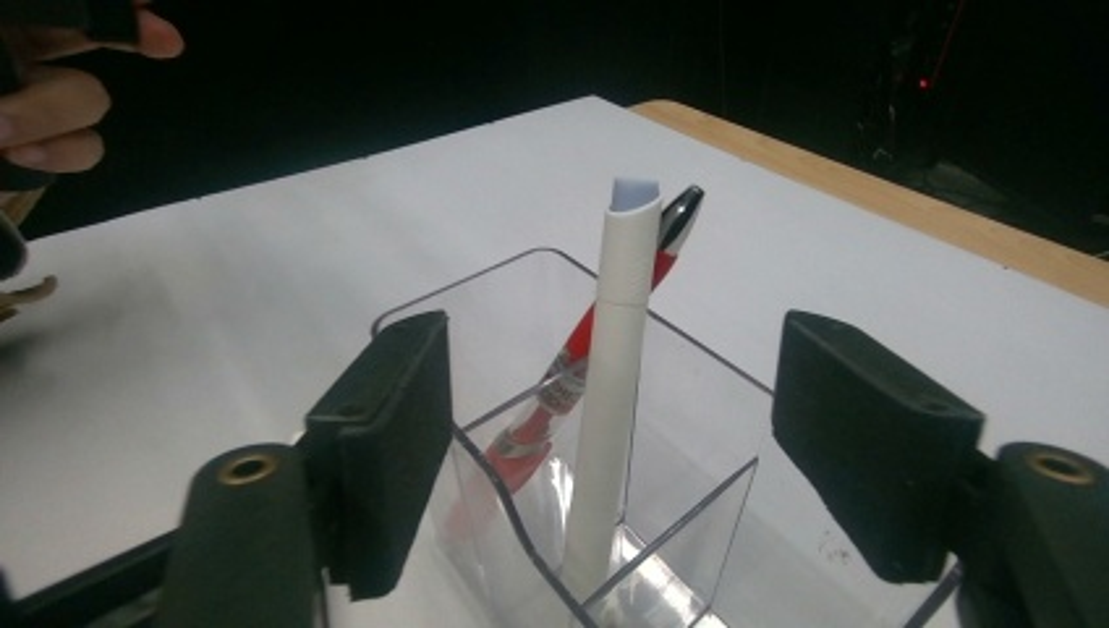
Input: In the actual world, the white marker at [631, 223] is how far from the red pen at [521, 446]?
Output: 7.2 centimetres
